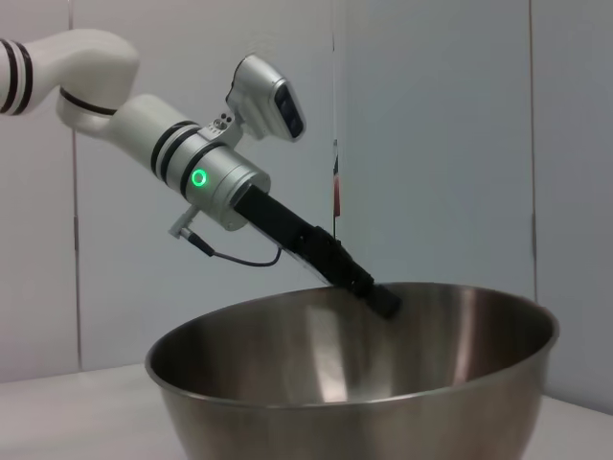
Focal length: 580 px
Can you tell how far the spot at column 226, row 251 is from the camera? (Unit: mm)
The camera is 889mm from the spot at column 226, row 251.

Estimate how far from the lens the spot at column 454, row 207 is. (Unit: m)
Close to 0.769m.

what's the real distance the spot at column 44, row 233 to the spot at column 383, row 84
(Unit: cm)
Somewhere around 52.3cm.

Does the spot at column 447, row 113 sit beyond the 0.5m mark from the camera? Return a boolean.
true

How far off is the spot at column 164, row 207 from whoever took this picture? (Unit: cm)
Its depth is about 83.7cm.

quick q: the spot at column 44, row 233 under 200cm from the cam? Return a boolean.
true

